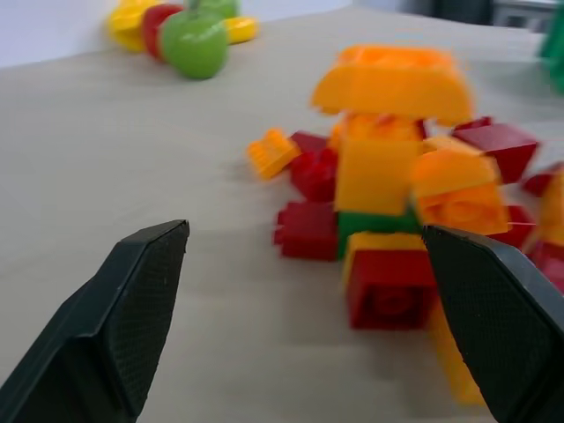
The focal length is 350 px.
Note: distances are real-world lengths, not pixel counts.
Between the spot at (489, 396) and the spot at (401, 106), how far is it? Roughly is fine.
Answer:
0.10 m
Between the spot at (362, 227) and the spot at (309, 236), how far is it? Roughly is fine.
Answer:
0.03 m
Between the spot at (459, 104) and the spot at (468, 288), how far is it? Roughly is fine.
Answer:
0.08 m
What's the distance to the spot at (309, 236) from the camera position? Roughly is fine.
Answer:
0.17 m
